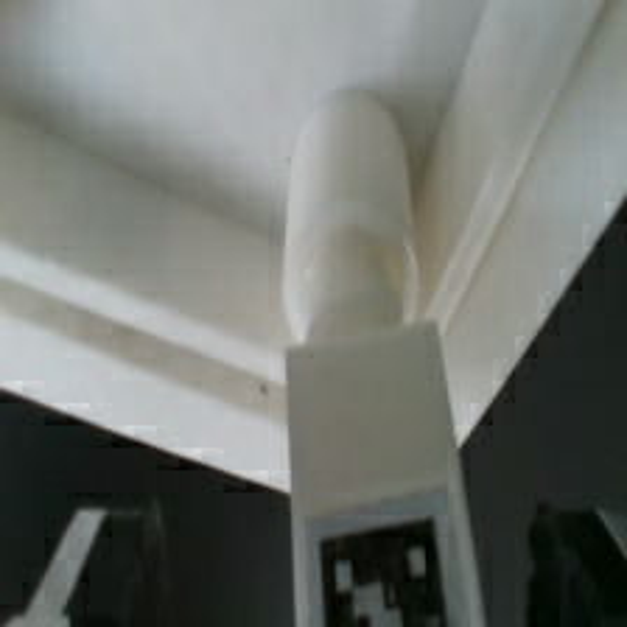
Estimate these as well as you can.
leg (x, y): (373, 421)
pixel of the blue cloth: can't see any blue cloth
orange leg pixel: no orange leg visible
